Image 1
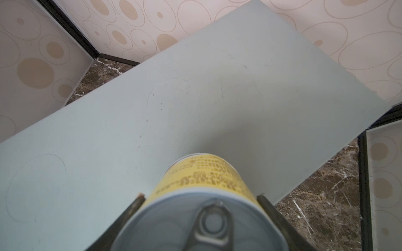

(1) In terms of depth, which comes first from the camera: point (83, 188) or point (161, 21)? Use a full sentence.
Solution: Between point (83, 188) and point (161, 21), the one that comes first in depth is point (83, 188).
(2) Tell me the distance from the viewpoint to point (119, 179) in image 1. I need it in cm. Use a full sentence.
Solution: By my estimate, point (119, 179) in image 1 is 14.0 cm from the camera.
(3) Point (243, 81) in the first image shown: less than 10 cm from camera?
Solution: no
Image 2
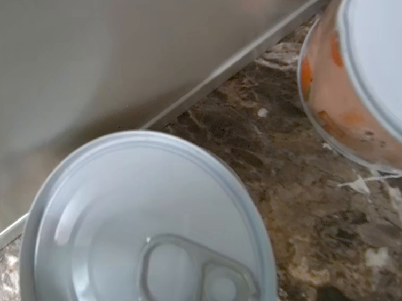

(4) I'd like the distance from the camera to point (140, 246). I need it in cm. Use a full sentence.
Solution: The estimated depth of point (140, 246) from the camera is 10.7 cm.
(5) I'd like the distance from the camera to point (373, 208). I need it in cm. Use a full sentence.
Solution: The distance between the lens and point (373, 208) is 16.1 cm.
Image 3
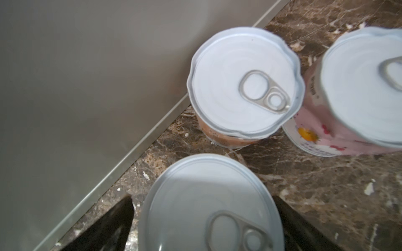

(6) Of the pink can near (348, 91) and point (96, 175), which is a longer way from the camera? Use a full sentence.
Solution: For the pink can near (348, 91) versus point (96, 175), the deeper object is point (96, 175).
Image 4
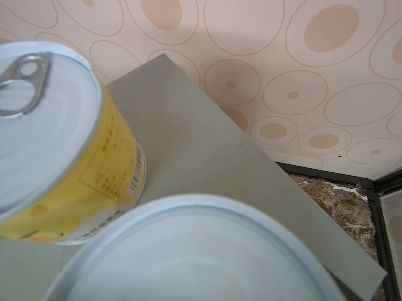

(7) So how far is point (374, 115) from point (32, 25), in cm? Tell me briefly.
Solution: Straight-line distance, point (374, 115) to point (32, 25): 62.1 cm.
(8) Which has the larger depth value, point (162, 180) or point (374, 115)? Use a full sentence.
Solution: Of the pair point (162, 180) and point (374, 115), the one farther out is point (374, 115).
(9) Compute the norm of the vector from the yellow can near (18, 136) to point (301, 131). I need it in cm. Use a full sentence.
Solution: The 3D distance between the yellow can near (18, 136) and point (301, 131) comes to 45.3 cm.
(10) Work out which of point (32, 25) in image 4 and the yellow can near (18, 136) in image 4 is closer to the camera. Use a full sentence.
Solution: Between point (32, 25) in image 4 and the yellow can near (18, 136) in image 4, the one that comes first in depth is the yellow can near (18, 136) in image 4.
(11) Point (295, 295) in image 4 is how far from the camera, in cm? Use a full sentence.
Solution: The distance between the camera and point (295, 295) in image 4 comes out to 6.4 cm.
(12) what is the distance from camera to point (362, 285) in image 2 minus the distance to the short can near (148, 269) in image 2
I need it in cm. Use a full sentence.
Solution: The distance from the camera to point (362, 285) in image 2 minus the distance to the short can near (148, 269) in image 2 comes out to 5.4 cm.
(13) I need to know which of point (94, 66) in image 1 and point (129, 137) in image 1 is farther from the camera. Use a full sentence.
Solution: Comparing point (129, 137) in image 1 and point (94, 66) in image 1, the more distant object is point (94, 66) in image 1.
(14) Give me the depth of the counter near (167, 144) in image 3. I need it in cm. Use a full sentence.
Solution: The image puts the counter near (167, 144) in image 3 at a depth of 14.9 cm.
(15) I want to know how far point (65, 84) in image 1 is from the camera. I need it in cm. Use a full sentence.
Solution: The range from the camera to point (65, 84) in image 1 is 64.0 cm.
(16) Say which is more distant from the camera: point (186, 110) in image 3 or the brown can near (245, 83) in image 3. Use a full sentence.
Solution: Between point (186, 110) in image 3 and the brown can near (245, 83) in image 3, the more distant from the lens is point (186, 110) in image 3.
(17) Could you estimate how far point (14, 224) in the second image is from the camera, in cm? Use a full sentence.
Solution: From the lens, point (14, 224) in the second image is about 15.3 cm away.
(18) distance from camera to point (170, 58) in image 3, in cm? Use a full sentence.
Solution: In camera coordinates, point (170, 58) in image 3 has a depth of 9.1 cm.
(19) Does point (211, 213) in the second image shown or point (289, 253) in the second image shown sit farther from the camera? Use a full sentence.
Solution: Given point (211, 213) in the second image shown and point (289, 253) in the second image shown, the farther one from the lens is point (289, 253) in the second image shown.
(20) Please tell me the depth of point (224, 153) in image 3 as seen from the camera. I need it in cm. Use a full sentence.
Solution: From where the picture was taken, point (224, 153) in image 3 is about 14.1 cm away.
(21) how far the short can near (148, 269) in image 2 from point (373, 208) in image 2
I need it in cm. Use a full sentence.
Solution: From the short can near (148, 269) in image 2 to point (373, 208) in image 2 it is 9.9 cm.
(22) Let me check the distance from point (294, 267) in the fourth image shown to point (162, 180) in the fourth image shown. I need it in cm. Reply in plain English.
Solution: Straight-line distance, point (294, 267) in the fourth image shown to point (162, 180) in the fourth image shown: 8.2 cm.
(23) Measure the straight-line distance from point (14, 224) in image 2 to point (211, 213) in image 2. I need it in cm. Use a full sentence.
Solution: Measured in 3D, the distance from point (14, 224) in image 2 to point (211, 213) in image 2 is 9.9 cm.
